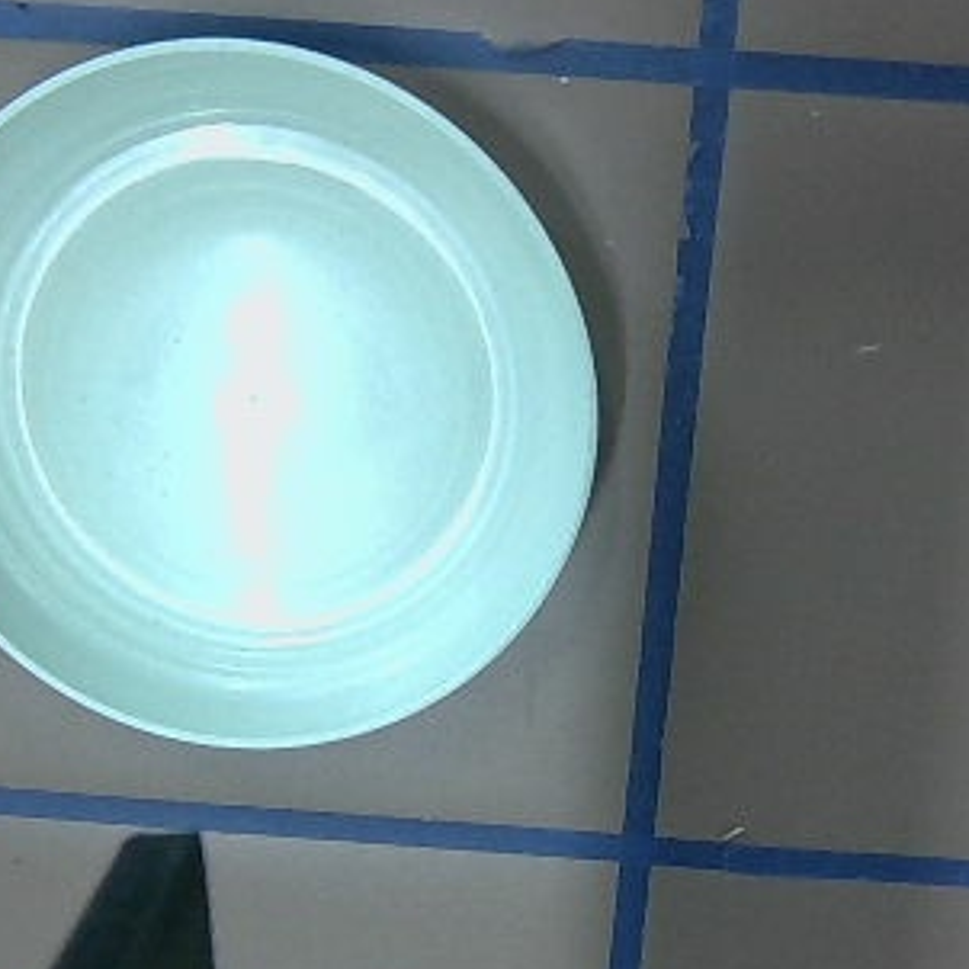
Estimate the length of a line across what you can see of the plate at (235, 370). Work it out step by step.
True span: about 19.5 cm
Edges: (237, 40), (237, 746)
Span in the image = 746 - 40 = 706 px
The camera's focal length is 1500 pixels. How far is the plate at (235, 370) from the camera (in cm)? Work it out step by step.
Distance from the camera = focal length * true span / span in the image = 1500 * 19.5 / 706 = 41.4 cm
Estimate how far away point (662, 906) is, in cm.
47.3
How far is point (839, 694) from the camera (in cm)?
45.0
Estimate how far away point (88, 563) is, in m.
0.436
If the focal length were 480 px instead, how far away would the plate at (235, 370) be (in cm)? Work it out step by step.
Distance from the camera = focal length * true span / span in the image = 480 * 19.5 / 706 = 13.3 cm
